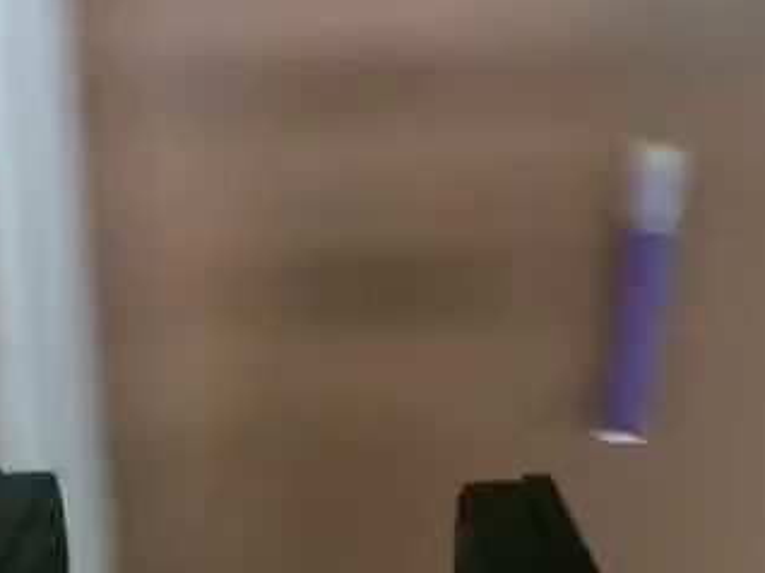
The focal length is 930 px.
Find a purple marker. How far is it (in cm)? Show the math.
Location: (660, 167)
Opposite edges: (623, 442), (662, 146)
Size in the image = √((662 - 623)² + (442 - 146)²) = 299 px
Actual size ≈ 13.2 cm
Depth = focal length · actual size / size in the image = 930 · 13.2 / 299 = 41.1 cm
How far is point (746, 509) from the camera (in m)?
0.42
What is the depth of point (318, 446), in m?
0.42
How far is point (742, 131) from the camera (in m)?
0.38
